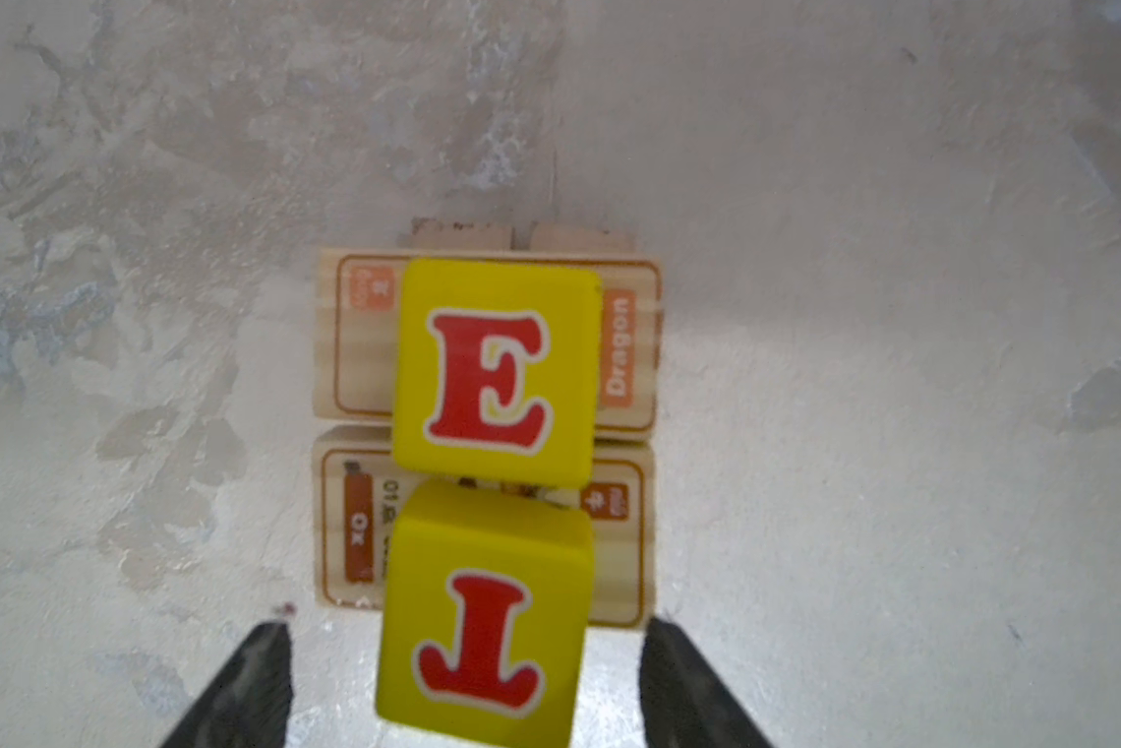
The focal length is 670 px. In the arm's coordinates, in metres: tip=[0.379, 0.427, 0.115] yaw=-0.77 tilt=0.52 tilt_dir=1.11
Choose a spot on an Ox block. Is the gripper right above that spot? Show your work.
Ox block: pixel (352, 530)
Where the gripper would land: (462, 666)
Error right in the picture: about -0.023 m
Error up in the picture: about 0.011 m
Picture right, in the arm's axes = (cos(yaw), sin(yaw)) = (cos(-0.77), sin(-0.77)) = (0.718, -0.696)
Picture up, in the arm's axes = (-sin(yaw), cos(yaw)) = (0.696, 0.718)
Move = error right * picture right + error up * picture up = -0.023 * (0.718, -0.696) + 0.011 * (0.696, 0.718) = (-0.009, 0.024) m
New position = tip + move = (0.379, 0.427) + (-0.009, 0.024) = (0.370, 0.451) m
Distance to move = sqrt((-0.009)^2 + 0.024^2) = 0.026 m
Lined up (within 0.02 m)? 0.026 >= 0.02, so no
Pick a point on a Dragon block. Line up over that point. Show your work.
Dragon block: pixel (632, 343)
Where the gripper would land: (462, 666)
Error right in the picture: about 0.025 m
Error up in the picture: about 0.043 m
Picture right, in the arm's axes = (cos(yaw), sin(yaw)) = (cos(-0.77), sin(-0.77)) = (0.718, -0.696)
Picture up, in the arm's axes = (-sin(yaw), cos(yaw)) = (0.696, 0.718)
Move = error right * picture right + error up * picture up = 0.025 * (0.718, -0.696) + 0.043 * (0.696, 0.718) = (0.048, 0.013) m
New position = tip + move = (0.379, 0.427) + (0.048, 0.013) = (0.427, 0.440) m
Distance to move = sqrt(0.048^2 + 0.013^2) = 0.050 m
Lined up to begin with (within 0.02 m)? 0.050 >= 0.02, so no
